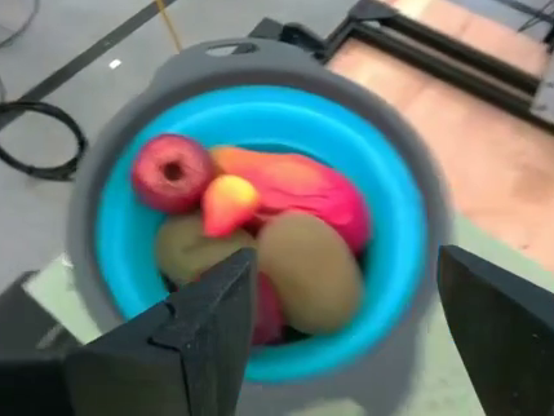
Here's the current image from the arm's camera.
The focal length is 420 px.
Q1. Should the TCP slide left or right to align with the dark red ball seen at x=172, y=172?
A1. left

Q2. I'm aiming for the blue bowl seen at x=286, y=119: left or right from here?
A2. left

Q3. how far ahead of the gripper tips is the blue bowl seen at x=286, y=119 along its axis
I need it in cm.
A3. 18.6

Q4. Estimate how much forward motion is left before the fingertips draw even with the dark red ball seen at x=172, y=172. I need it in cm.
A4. 12.1

